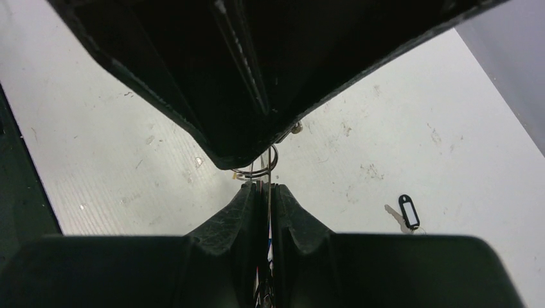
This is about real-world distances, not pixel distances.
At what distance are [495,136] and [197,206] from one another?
512mm

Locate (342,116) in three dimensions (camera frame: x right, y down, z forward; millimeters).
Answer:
(103, -53, 400)

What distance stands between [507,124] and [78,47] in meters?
0.681

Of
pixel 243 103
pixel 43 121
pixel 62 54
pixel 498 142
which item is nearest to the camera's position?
pixel 243 103

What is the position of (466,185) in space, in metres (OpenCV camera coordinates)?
(0.305, 0.050, 0.428)

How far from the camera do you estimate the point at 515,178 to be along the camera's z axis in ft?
1.520

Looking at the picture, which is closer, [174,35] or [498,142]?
[174,35]

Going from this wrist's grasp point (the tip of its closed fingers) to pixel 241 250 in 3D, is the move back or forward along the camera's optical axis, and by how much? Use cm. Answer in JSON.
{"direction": "back", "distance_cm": 6.9}

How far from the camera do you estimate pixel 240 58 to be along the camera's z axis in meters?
0.061

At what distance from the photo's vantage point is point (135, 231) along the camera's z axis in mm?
282

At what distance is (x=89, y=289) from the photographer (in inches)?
1.17

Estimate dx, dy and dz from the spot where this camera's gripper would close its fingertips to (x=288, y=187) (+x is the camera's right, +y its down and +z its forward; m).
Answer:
(0.026, 0.023, 0.195)

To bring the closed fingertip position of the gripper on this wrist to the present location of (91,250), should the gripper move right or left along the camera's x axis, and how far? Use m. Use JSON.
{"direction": "left", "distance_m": 0.018}

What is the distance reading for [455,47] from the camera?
52.5 cm

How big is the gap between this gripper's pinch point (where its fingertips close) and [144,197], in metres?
0.197

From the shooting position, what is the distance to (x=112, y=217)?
0.281 metres

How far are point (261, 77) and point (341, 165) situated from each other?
324 mm

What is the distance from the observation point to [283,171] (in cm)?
34.8

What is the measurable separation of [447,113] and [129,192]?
1.605 ft

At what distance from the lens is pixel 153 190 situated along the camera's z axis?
0.299 m

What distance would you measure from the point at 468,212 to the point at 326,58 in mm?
462

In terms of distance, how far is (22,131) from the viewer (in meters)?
0.280

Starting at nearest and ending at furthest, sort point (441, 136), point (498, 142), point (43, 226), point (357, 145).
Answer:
point (43, 226) → point (357, 145) → point (441, 136) → point (498, 142)

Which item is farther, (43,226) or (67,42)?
(67,42)

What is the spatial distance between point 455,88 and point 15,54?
2.077 feet

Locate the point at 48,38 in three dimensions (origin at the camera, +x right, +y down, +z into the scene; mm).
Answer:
(-254, -132, 315)
